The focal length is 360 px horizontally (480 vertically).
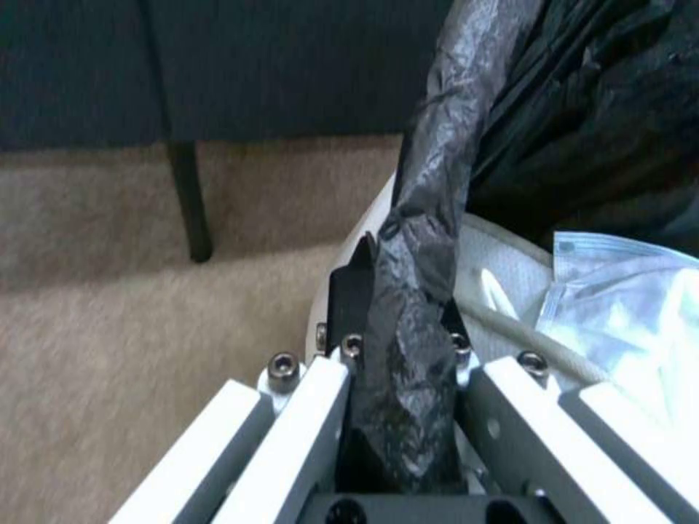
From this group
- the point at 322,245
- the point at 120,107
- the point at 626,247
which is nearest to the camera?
the point at 626,247

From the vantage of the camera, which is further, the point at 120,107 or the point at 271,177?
the point at 271,177

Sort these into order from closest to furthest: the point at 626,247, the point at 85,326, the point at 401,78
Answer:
the point at 626,247, the point at 401,78, the point at 85,326

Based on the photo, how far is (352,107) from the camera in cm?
29.2

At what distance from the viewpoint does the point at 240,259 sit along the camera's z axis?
17.78 inches

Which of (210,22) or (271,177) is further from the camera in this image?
(271,177)

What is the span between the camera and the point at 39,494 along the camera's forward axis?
12.76 inches

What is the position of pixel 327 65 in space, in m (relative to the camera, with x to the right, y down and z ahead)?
(-0.014, -0.105, 0.258)

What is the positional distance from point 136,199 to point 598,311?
48.1 cm

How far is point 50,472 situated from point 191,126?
28.6 centimetres

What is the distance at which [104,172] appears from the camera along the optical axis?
17.65 inches

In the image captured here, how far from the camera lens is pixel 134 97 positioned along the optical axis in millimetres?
238

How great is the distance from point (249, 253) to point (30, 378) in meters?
0.238

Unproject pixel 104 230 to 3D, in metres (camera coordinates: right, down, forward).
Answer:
(-0.290, -0.024, 0.423)

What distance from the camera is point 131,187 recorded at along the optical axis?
45.0 cm

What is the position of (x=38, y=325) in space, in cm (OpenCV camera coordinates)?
(-32.5, 5.4, 37.1)

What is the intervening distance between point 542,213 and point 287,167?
0.375m

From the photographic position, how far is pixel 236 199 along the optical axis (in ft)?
1.578

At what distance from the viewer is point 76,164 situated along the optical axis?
1.454 ft

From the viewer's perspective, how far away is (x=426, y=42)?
26.8 cm

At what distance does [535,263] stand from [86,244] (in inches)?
18.20

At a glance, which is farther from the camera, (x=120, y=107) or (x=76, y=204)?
(x=76, y=204)

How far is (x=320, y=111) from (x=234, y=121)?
0.067 m
